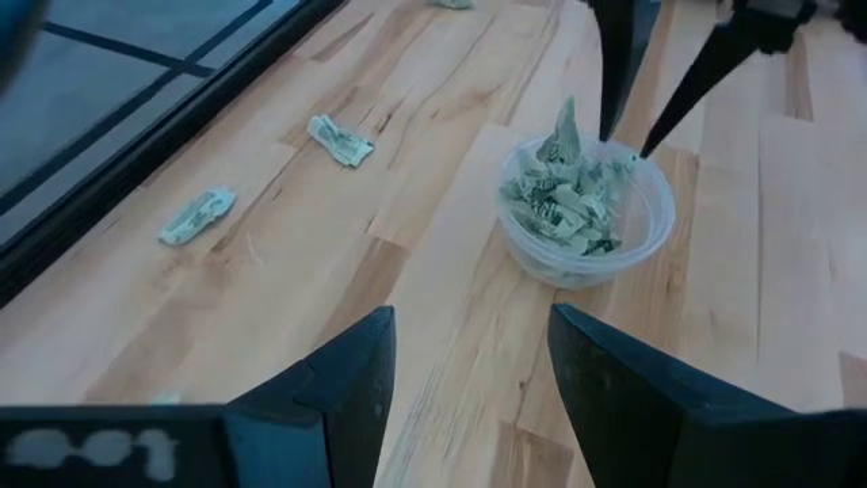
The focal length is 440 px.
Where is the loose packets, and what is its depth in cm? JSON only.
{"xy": [197, 214], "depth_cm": 31.1}
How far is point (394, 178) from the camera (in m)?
0.342
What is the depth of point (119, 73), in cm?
186.1
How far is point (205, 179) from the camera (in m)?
0.343
